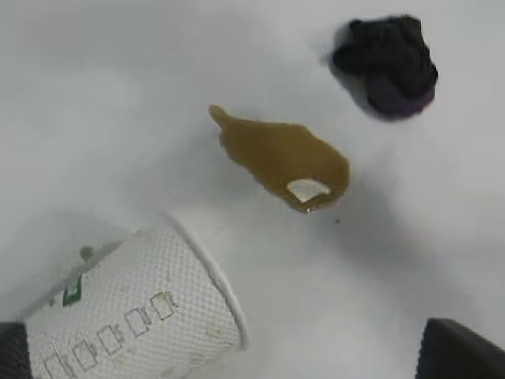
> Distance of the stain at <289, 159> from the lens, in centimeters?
The depth is 38.2cm.
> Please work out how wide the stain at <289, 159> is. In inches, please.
Around 1.8in, I'd say.
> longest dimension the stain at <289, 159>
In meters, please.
close to 0.109m
